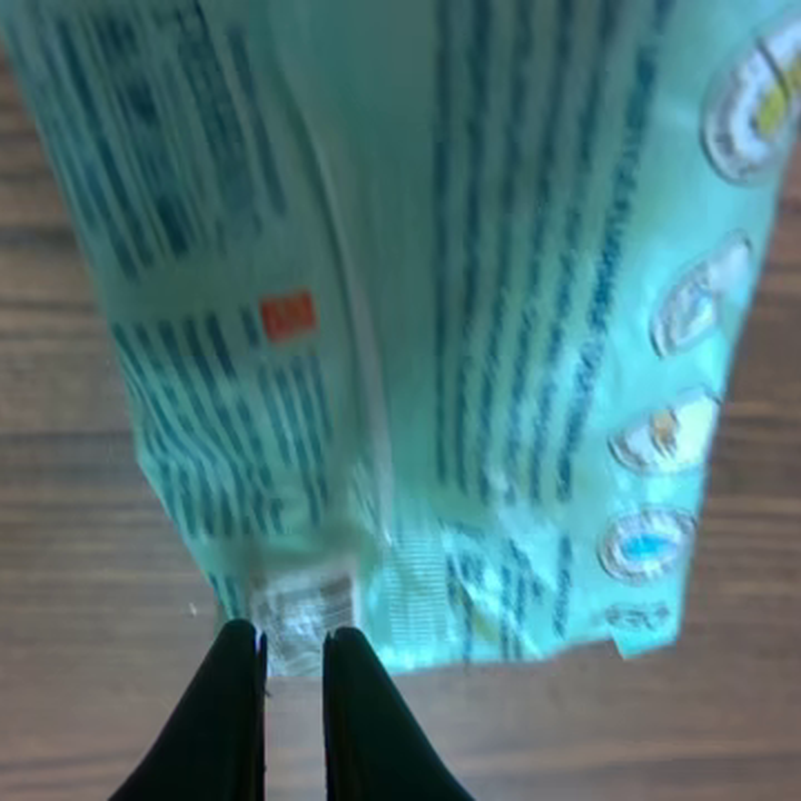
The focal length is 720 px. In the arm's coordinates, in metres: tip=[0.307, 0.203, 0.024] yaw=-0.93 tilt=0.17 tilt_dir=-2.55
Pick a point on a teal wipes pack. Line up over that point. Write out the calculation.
Teal wipes pack: pixel (421, 199)
Going straight down, the gripper lands at: (316, 497)
Error right in the image ~ 0.010 m
Error up in the image ~ 0.061 m
Image right, in the arm's axes = (cos(yaw), sin(yaw)) = (cos(-0.93), sin(-0.93)) = (0.598, -0.802)
Image up, in the arm's axes = (-sin(yaw), cos(yaw)) = (0.802, 0.598)
Move = error right * image right + error up * image up = 0.010 * (0.598, -0.802) + 0.061 * (0.802, 0.598) = (0.055, 0.028) m
Goal = tip + move = (0.307, 0.203) + (0.055, 0.028) = (0.362, 0.231) m
Length of the move = sqrt(0.055**2 + 0.028**2) = 0.062 m
Already lined up (within 0.02 m)? 0.062 >= 0.02, so no
